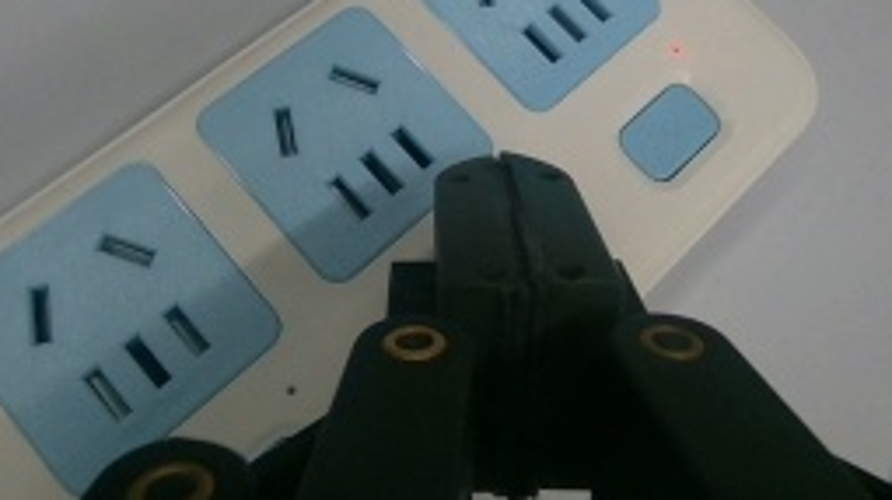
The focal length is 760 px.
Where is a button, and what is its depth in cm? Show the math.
Location: (669, 127)
Opposite edges: (646, 109), (693, 156)
Size in the image = sqrt((693 - 646)^2 + (156 - 109)^2) = 66 px
Actual size: about 1.1 cm
Distance = focal length * actual size / size in the image = 760 * 1.1 / 66 = 12.7 cm
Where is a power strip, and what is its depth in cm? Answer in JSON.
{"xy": [152, 309], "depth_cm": 10.4}
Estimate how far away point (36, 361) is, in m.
0.100
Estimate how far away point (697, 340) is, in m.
0.072
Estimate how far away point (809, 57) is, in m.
0.168
